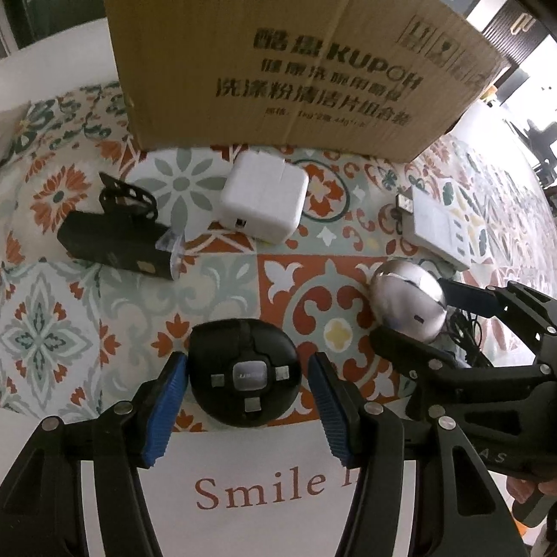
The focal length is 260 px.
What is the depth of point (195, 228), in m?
0.151
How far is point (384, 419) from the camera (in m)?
0.068
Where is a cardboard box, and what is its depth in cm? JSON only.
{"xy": [307, 73], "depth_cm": 10.6}
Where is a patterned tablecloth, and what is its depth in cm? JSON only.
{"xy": [37, 334], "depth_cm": 12.3}
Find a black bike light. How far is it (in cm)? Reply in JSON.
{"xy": [114, 240], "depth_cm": 11.6}
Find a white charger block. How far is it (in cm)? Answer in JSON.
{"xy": [262, 197], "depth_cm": 13.0}
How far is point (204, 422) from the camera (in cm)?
13.0
